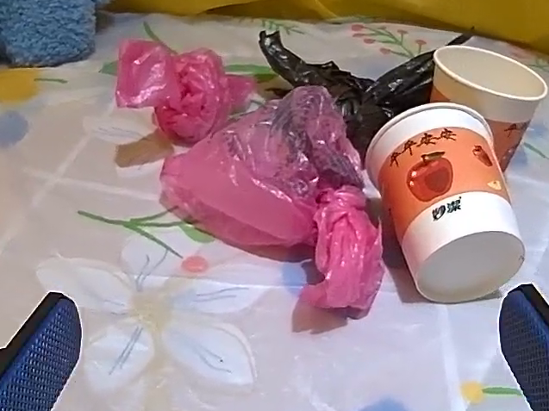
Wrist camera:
**If this photo were flipped upside down, would the tipped paper cup @ (x=446, y=208) appear above the upright paper cup @ (x=485, y=100)?**
yes

**Is the pixel column number of the upright paper cup @ (x=485, y=100) lower than that of the image's centre column?**
no

**If y grows downward from the top of the photo, does the tipped paper cup @ (x=446, y=208) have a smaller y than the upright paper cup @ (x=485, y=100)?**
no

